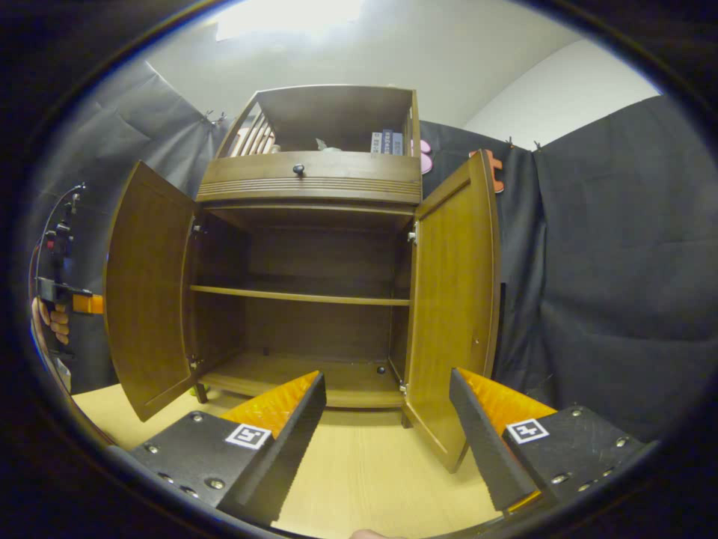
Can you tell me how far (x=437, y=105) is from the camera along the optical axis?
6.071ft

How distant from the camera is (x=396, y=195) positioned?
1.718ft

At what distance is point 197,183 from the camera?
83.5 cm

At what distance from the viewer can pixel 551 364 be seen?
760mm

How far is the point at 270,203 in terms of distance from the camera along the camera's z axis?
20.35 inches

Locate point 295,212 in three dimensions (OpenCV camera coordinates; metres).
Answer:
(-0.162, -0.159, 0.572)

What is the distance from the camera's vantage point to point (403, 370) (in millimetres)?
586

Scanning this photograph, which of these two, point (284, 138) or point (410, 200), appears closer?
point (410, 200)

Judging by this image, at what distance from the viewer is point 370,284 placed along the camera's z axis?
2.785 feet

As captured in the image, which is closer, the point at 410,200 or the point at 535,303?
the point at 410,200

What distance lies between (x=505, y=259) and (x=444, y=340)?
2.598 ft

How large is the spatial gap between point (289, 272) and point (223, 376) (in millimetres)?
465

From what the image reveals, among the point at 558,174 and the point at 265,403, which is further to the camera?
the point at 558,174

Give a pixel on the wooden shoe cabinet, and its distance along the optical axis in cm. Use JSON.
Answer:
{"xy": [308, 180], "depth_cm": 51.6}

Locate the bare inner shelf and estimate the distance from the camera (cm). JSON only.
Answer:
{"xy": [300, 296], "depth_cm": 51.0}

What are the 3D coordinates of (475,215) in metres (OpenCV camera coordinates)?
(0.146, -0.078, 0.272)

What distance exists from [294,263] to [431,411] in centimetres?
68.5

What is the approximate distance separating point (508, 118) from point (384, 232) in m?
1.77

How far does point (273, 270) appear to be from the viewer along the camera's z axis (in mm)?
835
